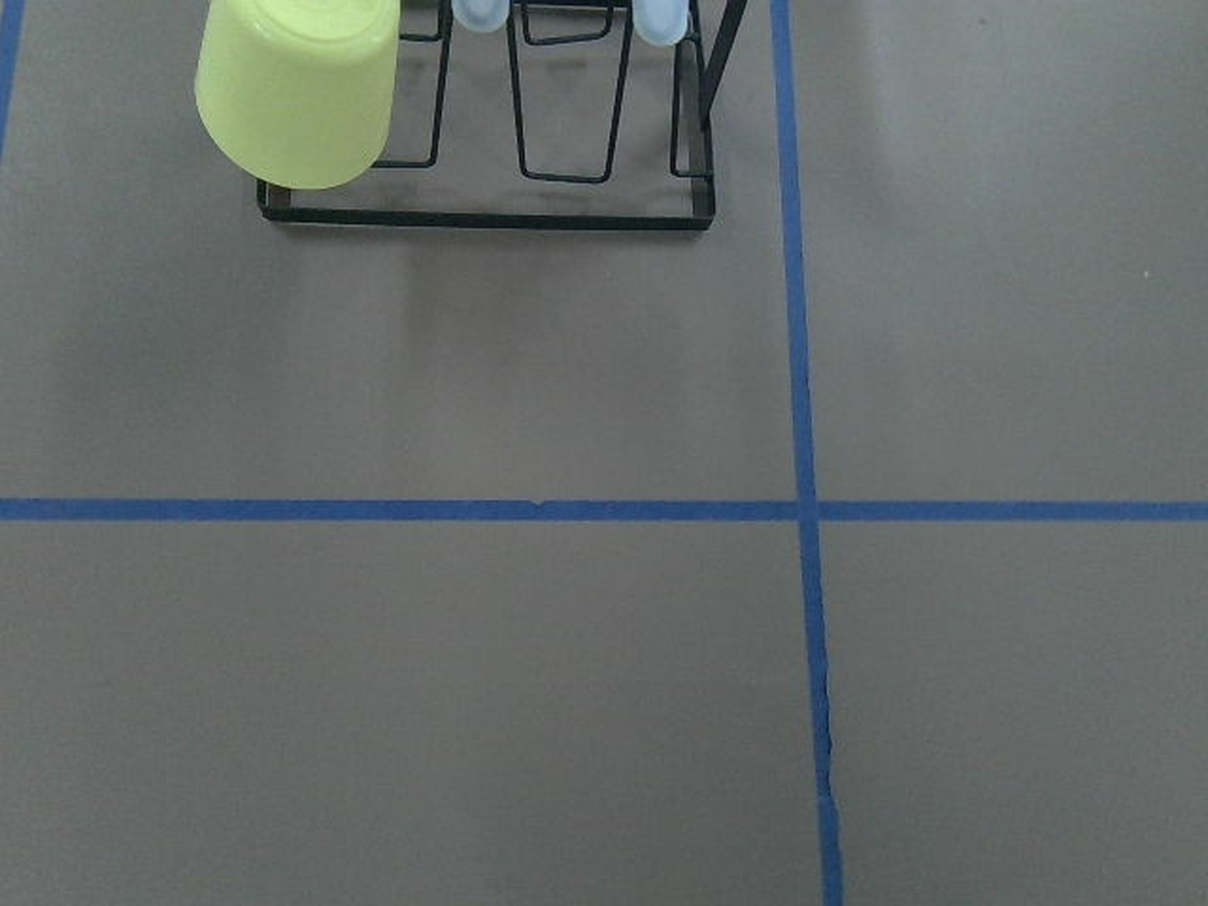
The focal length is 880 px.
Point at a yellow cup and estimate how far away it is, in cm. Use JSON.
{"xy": [295, 74], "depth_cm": 29.1}
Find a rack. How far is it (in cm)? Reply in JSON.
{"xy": [693, 74], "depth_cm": 47.5}
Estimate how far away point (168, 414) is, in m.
0.415
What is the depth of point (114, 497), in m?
0.406
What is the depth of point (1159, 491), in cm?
45.6
